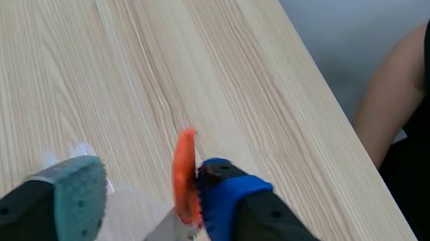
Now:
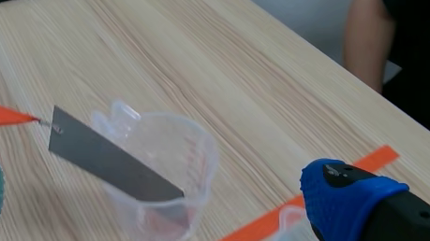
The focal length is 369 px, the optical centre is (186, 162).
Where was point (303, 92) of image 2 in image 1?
[310, 163]
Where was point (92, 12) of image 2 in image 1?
out of view
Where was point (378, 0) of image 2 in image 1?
[420, 66]
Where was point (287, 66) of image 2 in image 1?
[302, 121]
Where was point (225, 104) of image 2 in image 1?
[219, 151]
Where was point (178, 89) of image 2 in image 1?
[170, 112]
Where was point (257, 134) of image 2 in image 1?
hidden
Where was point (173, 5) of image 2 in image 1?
out of view
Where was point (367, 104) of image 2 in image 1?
[373, 199]
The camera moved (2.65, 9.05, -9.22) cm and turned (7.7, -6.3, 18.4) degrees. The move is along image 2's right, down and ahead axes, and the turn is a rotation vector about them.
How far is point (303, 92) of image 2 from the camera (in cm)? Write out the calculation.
Same point in image 1: (310, 163)
Lens distortion: small
Without the rotation = (310, 163) rotated by (-7.7, 6.3, -18.4) degrees = (358, 165)
Disparity in y = 165 - 92 = 73 px
Pixels from centre = 165 - 162 = 3 px
Depth = (focal length * move down - pixels from centre * move ahead) / disparity = (369 * 9.05 - 3 * (-9.22)) / 73 = (3339.45 - (-27.66)) / 73 = 3367.11 / 73 = 46.1 cm
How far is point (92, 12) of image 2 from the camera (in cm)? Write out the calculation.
Same point in image 1: out of view, so can't triangulate
Depth: about 55.1 cm
